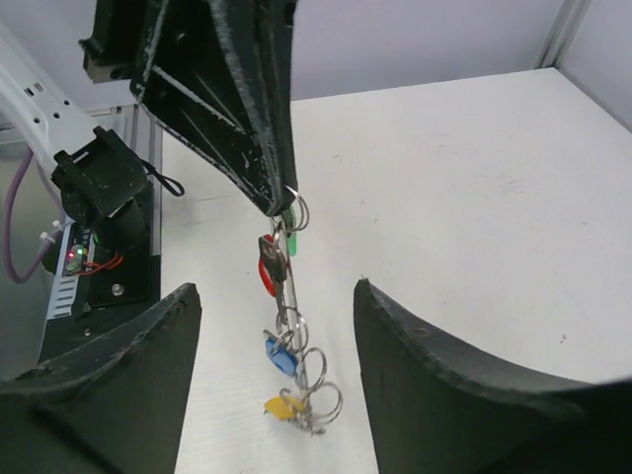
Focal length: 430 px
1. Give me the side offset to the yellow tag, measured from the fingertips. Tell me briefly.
2 mm right, roughly.
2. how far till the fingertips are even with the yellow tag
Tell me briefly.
49 mm from the fingertips.
